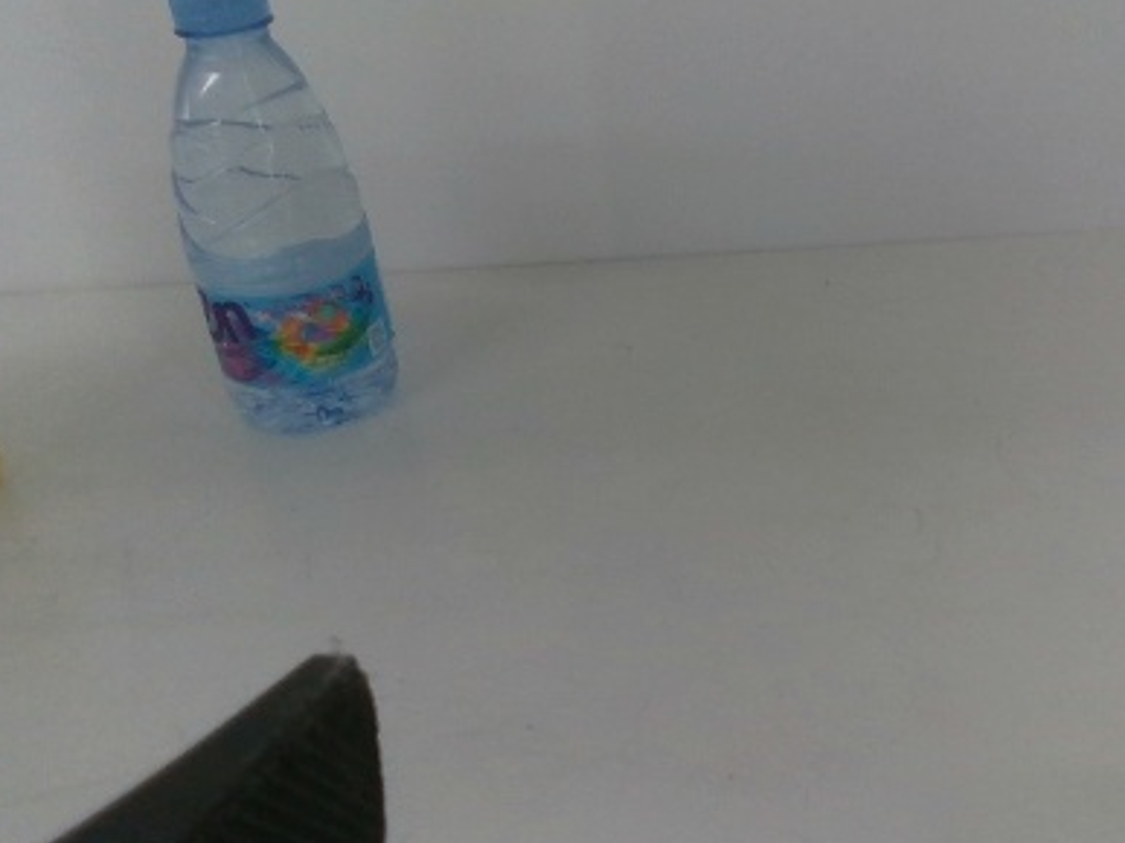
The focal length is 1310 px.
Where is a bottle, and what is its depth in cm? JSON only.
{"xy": [274, 219], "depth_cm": 47.6}
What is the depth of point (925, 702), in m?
0.364
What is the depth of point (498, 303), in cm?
61.3
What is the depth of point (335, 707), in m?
0.106
